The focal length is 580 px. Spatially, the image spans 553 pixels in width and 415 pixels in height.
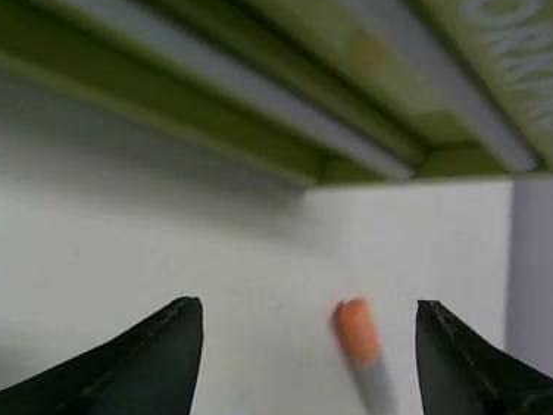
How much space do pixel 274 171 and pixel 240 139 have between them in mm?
38

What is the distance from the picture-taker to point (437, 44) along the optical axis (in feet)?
0.509

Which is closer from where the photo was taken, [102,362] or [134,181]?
[102,362]

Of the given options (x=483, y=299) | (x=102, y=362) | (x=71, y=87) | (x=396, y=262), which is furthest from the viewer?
(x=483, y=299)

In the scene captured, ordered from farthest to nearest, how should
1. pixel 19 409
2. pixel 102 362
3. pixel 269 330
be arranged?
1. pixel 269 330
2. pixel 102 362
3. pixel 19 409

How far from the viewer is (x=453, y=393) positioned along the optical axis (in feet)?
0.327

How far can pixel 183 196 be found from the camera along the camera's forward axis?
270 millimetres

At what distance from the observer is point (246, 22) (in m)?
0.180

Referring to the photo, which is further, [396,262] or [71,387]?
[396,262]

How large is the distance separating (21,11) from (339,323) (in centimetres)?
26.3

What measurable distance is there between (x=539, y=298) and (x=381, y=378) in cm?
44.7

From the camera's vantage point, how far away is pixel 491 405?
0.252ft

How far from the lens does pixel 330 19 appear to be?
6.99 inches

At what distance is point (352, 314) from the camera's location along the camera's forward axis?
0.372 metres

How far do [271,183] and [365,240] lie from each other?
11.7cm

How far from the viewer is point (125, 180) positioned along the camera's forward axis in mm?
244

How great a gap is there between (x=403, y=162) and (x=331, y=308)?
0.126 m

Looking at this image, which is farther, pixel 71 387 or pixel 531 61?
pixel 531 61

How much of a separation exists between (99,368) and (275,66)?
0.420 feet

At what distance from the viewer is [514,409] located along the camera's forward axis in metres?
0.073

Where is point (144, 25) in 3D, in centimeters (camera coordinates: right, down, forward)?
(-3.5, -4.8, 16.2)

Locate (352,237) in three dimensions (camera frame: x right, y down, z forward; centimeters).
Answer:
(5.3, 2.1, 39.7)

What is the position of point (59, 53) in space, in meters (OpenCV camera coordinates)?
(-0.071, -0.050, 0.201)
